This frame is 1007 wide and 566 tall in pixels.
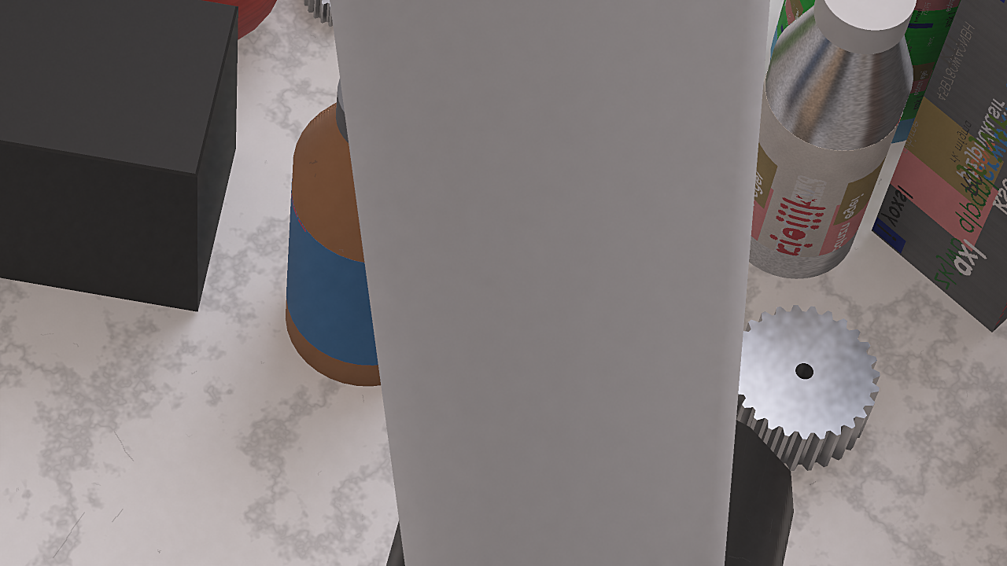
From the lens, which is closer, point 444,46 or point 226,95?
point 444,46

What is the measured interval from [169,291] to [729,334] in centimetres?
36.7

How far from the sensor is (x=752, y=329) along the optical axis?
953 millimetres

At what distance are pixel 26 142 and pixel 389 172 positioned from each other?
0.364 m

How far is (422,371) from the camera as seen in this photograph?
61.1 cm

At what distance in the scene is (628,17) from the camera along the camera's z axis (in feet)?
1.609

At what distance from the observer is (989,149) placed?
0.923 metres

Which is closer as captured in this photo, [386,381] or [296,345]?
[386,381]

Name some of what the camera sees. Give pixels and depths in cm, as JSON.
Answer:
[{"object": "gear", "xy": [805, 385], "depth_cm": 94.4}]

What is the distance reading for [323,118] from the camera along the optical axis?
879 mm

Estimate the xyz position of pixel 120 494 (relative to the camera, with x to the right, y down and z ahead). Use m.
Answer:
(-0.124, 0.069, 0.928)

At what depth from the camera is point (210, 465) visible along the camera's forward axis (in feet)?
3.071

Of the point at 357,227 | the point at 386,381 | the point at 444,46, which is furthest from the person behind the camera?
the point at 357,227

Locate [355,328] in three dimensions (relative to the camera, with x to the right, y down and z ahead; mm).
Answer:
(-48, 15, 923)

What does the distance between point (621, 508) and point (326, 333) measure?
0.984 feet

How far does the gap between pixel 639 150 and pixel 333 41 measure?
510 mm

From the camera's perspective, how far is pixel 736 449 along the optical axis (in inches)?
31.07

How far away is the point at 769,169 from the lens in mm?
946
